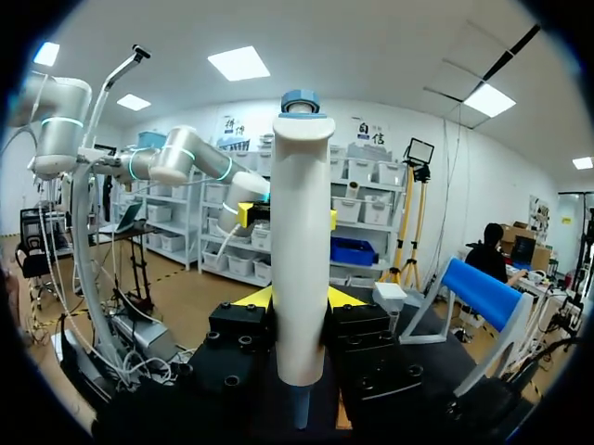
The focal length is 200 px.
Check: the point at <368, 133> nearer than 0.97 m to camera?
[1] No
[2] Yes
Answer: 1
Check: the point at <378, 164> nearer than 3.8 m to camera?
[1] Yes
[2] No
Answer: 1
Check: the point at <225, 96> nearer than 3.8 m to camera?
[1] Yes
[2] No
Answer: 1
